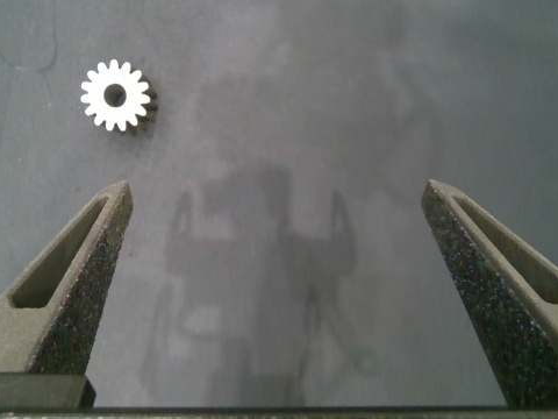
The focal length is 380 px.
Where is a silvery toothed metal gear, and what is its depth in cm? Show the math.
Location: (119, 97)
Edge pixels: (97, 64), (134, 127)
Size in the image = sqrt((134 - 97)^2 + (127 - 64)^2) = 73 px
Actual size ≈ 4.3 cm
Depth = focal length * actual size / size in the image = 380 * 4.3 / 73 = 22.4 cm
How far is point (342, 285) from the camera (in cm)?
26.9
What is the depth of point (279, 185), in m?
0.26
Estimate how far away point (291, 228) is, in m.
0.27
